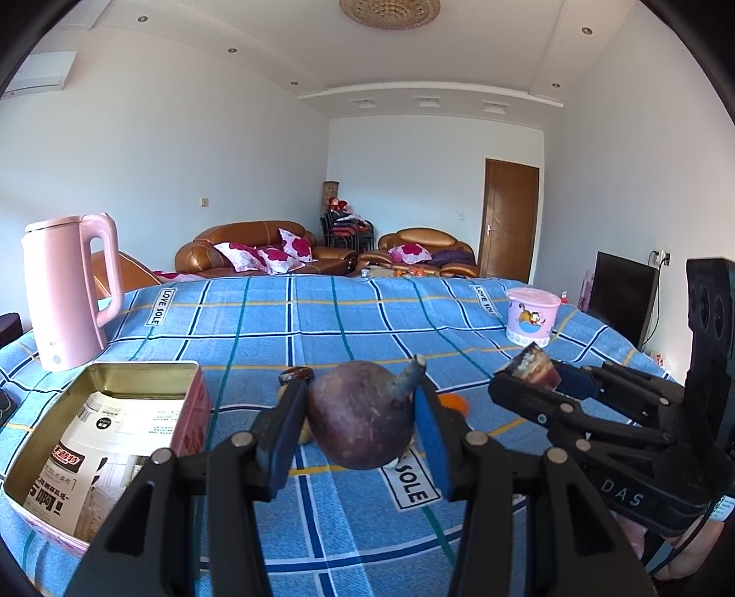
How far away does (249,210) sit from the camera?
2.980m

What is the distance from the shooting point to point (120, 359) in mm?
286

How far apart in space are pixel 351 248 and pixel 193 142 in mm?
2621

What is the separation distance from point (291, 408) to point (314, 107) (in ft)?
15.800

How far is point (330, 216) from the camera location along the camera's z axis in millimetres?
4057

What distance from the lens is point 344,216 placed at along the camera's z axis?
13.229ft

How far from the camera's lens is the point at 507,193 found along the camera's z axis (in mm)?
3605

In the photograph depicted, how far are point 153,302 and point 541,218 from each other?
4.703 meters

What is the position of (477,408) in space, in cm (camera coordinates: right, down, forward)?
(12.4, 9.9, 26.4)

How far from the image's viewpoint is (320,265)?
10.069ft

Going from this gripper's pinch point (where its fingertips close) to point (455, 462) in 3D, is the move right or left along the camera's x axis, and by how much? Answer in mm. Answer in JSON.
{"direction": "right", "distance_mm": 27}

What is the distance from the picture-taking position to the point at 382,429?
0.096 meters

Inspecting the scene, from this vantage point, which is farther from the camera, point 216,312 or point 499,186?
point 499,186

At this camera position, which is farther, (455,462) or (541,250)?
(541,250)

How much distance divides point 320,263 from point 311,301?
2782mm

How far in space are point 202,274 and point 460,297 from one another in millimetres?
2105

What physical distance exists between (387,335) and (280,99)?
397.7 cm

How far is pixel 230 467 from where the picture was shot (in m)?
0.061

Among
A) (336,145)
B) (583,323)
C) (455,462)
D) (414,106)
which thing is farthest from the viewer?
(336,145)

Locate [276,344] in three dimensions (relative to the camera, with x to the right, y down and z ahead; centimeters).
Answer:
(-11.4, 4.2, 37.2)

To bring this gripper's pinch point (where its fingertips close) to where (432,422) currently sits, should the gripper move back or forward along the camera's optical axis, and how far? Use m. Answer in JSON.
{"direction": "back", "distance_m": 0.044}

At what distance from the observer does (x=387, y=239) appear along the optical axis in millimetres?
3958

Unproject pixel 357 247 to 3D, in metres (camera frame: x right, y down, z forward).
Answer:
(-0.025, -0.965, 4.019)

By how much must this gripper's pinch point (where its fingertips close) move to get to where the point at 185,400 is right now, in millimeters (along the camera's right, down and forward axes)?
(-132, 31, 47)

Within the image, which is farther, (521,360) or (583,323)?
(583,323)

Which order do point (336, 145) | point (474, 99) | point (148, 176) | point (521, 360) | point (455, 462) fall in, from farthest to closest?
point (336, 145), point (474, 99), point (148, 176), point (521, 360), point (455, 462)

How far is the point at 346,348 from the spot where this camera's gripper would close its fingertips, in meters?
0.249
